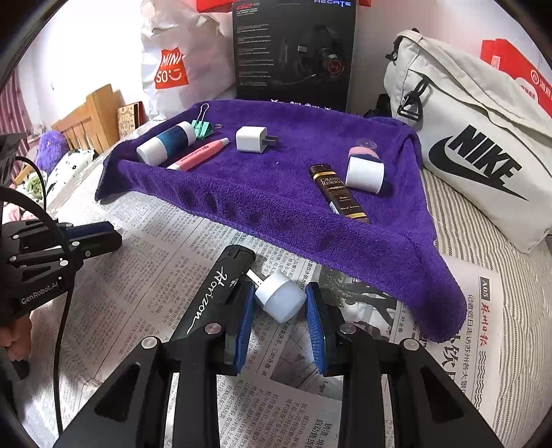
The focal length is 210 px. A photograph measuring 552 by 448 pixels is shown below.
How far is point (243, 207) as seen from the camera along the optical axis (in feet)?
0.45

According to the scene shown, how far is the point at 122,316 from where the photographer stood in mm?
109

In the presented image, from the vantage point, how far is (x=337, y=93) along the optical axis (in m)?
0.28

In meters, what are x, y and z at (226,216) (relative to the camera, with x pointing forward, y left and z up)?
(0.154, 0.040, 0.013)

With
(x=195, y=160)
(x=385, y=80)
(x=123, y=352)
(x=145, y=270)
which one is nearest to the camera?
(x=123, y=352)

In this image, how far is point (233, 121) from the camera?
293mm

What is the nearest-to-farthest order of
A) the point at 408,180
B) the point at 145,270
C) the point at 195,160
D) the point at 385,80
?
the point at 145,270
the point at 408,180
the point at 195,160
the point at 385,80

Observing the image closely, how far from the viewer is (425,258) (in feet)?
0.32

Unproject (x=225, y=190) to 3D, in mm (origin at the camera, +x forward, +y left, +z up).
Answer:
(137, 37, 30)

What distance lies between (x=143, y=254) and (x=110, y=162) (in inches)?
5.16

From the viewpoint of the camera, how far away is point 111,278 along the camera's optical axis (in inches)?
5.05

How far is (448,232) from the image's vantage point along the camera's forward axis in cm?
15.9

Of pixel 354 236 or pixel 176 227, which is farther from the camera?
pixel 176 227

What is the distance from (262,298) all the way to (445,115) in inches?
10.45

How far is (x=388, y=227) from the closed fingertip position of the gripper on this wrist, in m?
0.10

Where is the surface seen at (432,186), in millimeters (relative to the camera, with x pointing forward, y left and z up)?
(206, -185, 58)

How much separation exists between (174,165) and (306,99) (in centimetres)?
24.7

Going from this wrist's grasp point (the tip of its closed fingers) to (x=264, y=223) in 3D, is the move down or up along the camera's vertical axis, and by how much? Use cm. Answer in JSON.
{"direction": "up", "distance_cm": 4.4}

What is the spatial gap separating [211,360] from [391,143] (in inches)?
10.70

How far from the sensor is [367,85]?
316 millimetres

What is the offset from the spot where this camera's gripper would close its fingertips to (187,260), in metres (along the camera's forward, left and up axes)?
(0.013, 0.068, 0.018)

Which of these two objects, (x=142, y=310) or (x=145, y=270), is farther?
(x=145, y=270)

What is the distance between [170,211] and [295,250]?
0.393ft

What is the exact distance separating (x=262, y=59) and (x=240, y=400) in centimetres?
42.9

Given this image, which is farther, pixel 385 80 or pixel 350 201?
pixel 385 80

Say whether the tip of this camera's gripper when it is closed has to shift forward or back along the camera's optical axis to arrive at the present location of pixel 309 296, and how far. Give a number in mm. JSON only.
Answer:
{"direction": "back", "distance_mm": 23}

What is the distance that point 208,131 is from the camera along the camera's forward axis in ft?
0.86
